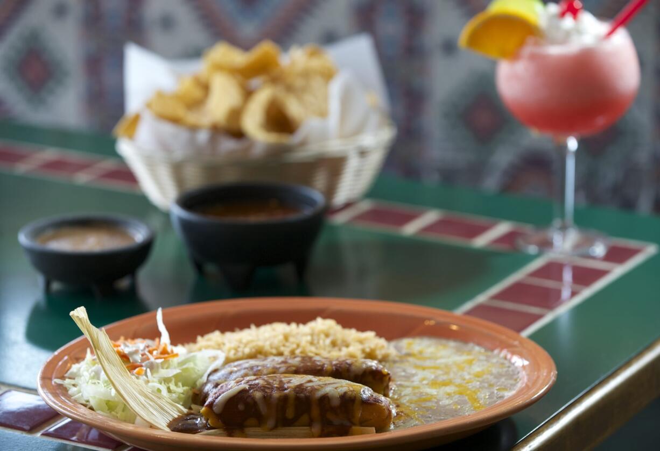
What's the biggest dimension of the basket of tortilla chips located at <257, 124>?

~23.6 cm

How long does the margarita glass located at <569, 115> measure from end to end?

~16.8 cm

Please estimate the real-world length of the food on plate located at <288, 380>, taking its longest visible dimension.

~26.5 cm

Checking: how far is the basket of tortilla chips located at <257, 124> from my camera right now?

~131.0 cm

